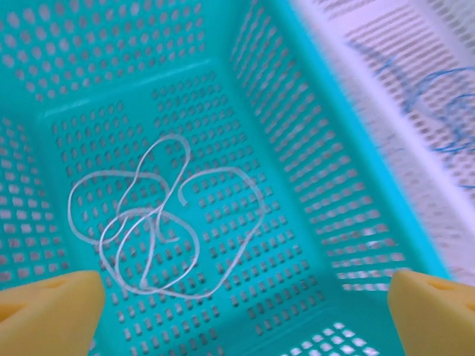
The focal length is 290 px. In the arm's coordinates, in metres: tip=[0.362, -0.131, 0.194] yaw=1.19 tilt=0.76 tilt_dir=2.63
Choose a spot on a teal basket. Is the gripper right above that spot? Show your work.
Teal basket: pixel (105, 77)
Going straight down, the gripper lands at: (221, 277)
Error right in the image ≈ -0.115 m
Error up in the image ≈ 0.180 m
Image right, in the arm's axes = (cos(yaw), sin(yaw)) = (cos(1.19), sin(1.19)) = (0.372, 0.928)
Image up, in the arm's axes = (-sin(yaw), cos(yaw)) = (-0.928, 0.372)
Move = error right × image right + error up × image up = -0.115 × (0.372, 0.928) + 0.180 × (-0.928, 0.372) = (-0.210, -0.040) m
Goal = tip + move = (0.362, -0.131) + (-0.210, -0.040) = (0.152, -0.171) m
Distance to move = √((-0.210)² + (-0.040)²) = 0.214 m
Lined up (within 0.02 m)? 0.214 ≥ 0.02, so no
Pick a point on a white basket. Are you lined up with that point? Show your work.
White basket: pixel (424, 37)
Going straight down, the gripper lands at: (221, 277)
Error right in the image ≈ 0.243 m
Error up in the image ≈ 0.277 m
Image right, in the arm's axes = (cos(yaw), sin(yaw)) = (cos(1.19), sin(1.19)) = (0.372, 0.928)
Image up, in the arm's axes = (-sin(yaw), cos(yaw)) = (-0.928, 0.372)
Move = error right × image right + error up × image up = 0.243 × (0.372, 0.928) + 0.277 × (-0.928, 0.372) = (-0.167, 0.329) m
Goal = tip + move = (0.362, -0.131) + (-0.167, 0.329) = (0.195, 0.198) m
Distance to move = √((-0.167)² + 0.329²) = 0.369 m
Lined up (within 0.02 m)? 0.369 ≥ 0.02, so no
